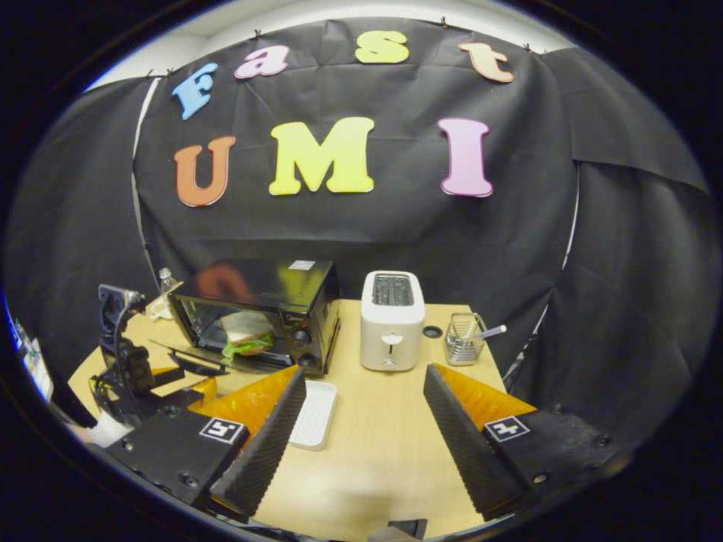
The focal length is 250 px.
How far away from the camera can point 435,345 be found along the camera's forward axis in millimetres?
542

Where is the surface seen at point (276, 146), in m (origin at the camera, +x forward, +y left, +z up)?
(0.709, 0.295, 0.503)

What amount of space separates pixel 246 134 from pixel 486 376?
1.128m

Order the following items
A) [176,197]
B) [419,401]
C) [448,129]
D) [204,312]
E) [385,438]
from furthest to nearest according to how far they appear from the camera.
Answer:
1. [176,197]
2. [448,129]
3. [204,312]
4. [419,401]
5. [385,438]

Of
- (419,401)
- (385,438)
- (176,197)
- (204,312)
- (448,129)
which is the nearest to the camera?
(385,438)

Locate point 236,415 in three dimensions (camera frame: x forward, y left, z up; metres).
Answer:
(0.077, 0.054, -0.071)

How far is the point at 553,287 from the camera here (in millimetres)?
728

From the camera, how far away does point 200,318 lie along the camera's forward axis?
0.472 metres

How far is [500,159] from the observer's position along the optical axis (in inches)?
24.33

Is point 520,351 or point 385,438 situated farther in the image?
point 520,351

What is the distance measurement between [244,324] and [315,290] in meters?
0.199

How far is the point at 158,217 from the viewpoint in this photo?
2.783 ft

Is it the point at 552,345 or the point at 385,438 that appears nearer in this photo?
the point at 385,438

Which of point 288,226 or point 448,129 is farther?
point 288,226

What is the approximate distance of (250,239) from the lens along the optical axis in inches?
33.39

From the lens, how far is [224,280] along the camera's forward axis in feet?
1.543

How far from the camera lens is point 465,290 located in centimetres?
81.1

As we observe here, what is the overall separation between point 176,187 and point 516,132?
1.382m

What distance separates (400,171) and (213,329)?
0.740m

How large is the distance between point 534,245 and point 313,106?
955 millimetres

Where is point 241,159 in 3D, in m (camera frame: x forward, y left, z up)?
(0.729, 0.444, 0.478)

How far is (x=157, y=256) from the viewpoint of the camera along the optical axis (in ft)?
3.070

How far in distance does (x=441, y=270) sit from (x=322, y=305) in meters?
0.502
